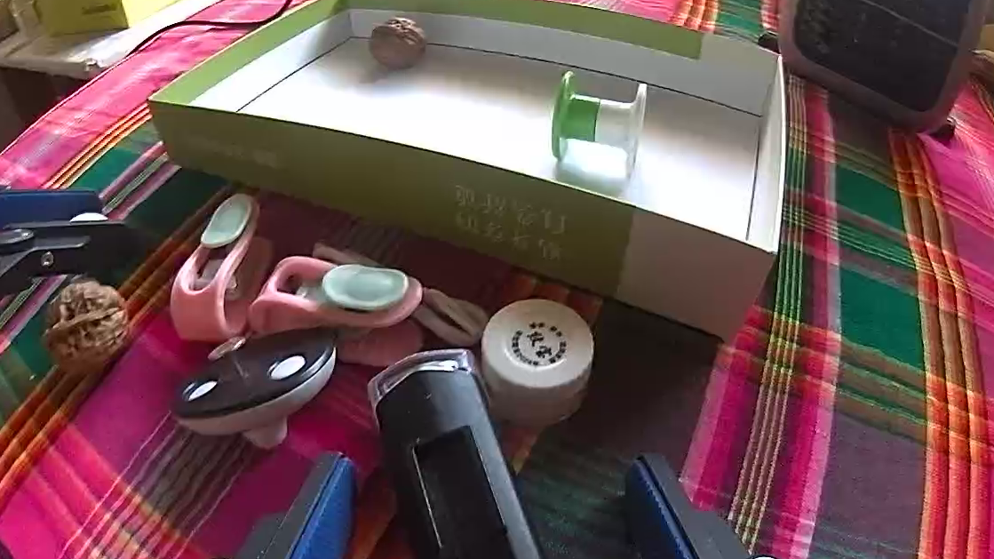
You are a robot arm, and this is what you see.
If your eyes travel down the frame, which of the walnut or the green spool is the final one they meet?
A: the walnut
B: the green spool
A
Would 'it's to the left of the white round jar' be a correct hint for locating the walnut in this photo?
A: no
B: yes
B
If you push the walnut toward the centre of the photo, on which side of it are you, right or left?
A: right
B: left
B
